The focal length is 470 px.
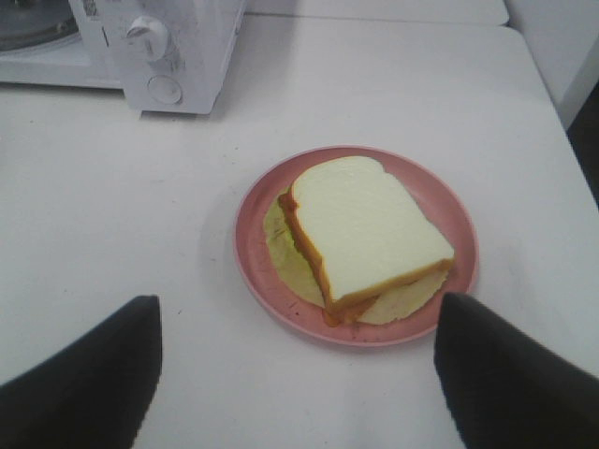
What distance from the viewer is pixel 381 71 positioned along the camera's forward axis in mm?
600

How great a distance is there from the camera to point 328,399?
341 mm

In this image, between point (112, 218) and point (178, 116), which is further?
point (178, 116)

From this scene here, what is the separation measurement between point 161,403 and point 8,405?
29.7 centimetres

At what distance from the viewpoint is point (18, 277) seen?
0.404 meters

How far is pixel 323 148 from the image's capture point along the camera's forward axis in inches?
18.15

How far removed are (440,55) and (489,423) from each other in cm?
60.3

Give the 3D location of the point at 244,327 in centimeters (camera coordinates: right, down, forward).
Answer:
(-4.4, 9.8, 37.6)

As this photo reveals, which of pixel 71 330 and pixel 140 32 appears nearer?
pixel 71 330

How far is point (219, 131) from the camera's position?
524 millimetres

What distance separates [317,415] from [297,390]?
0.89 inches

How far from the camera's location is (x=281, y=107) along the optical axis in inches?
21.75

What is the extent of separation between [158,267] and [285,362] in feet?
0.462

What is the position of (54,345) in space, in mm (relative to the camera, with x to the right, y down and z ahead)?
(-190, 108, 366)

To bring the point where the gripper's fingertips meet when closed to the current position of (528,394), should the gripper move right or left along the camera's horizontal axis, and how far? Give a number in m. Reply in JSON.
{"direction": "right", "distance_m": 0.038}

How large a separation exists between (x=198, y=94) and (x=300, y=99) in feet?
0.413

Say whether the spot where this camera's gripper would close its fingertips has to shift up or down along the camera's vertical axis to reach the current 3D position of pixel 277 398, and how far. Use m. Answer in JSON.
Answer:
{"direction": "down", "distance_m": 0.109}

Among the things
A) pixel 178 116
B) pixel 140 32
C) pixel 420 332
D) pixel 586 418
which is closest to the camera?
pixel 586 418

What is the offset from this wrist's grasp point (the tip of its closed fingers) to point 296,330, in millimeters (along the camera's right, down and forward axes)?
(-3, 69, 254)

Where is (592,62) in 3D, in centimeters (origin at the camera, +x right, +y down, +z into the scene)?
(31.3, -15.3, 50.3)

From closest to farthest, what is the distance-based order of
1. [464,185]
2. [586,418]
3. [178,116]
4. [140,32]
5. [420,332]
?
1. [586,418]
2. [420,332]
3. [140,32]
4. [464,185]
5. [178,116]

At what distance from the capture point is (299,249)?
15.24 inches

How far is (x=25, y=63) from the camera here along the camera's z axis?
0.497m

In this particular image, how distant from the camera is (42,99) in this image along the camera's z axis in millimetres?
555

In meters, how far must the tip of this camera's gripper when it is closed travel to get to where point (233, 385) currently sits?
0.253

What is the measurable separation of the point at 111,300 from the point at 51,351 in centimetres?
5.5

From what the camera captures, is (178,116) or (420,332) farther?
(178,116)
